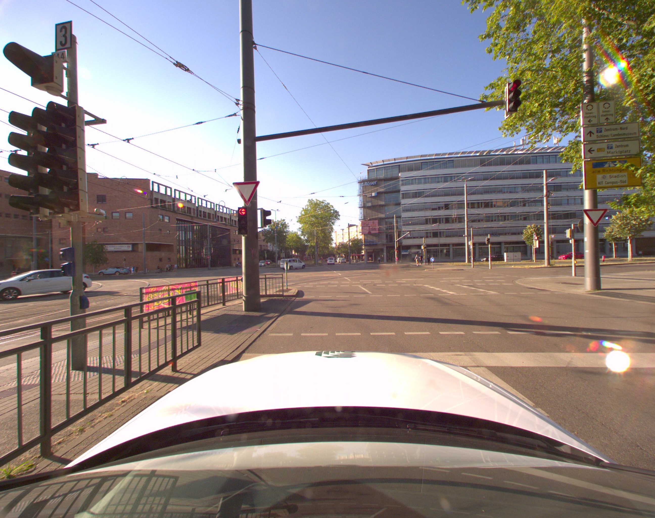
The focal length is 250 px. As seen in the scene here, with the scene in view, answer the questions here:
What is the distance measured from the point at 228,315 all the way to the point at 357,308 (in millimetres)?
3776

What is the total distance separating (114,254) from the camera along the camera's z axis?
5218cm

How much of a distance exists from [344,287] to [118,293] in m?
13.0

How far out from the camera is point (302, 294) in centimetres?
1114

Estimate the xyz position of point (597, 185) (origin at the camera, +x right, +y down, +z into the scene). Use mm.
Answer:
(10864, -2909, 10036)

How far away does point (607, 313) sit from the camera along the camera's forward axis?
6.58m

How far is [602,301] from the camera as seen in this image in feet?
26.1

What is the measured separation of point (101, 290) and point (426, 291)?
65.5 feet

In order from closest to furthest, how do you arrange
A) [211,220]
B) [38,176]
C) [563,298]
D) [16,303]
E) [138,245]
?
1. [38,176]
2. [563,298]
3. [16,303]
4. [138,245]
5. [211,220]

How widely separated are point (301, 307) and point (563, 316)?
7052 millimetres

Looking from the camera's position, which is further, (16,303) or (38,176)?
(16,303)

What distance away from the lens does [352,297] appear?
966cm

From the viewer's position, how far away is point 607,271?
18.7m

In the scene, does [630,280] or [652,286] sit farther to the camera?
[630,280]

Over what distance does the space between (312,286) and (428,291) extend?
6.15 metres

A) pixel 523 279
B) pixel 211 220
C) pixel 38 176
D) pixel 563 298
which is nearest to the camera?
pixel 38 176

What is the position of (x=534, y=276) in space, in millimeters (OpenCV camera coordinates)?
(14429, 1306, 17488)

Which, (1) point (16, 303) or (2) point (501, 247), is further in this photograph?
(2) point (501, 247)

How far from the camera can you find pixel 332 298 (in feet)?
31.7

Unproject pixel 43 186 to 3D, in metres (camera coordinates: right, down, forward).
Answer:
(-3.84, -0.93, 3.25)

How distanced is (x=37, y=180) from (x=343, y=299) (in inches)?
311

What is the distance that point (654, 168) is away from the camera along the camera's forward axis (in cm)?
890

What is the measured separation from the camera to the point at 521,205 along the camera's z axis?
57.4 meters
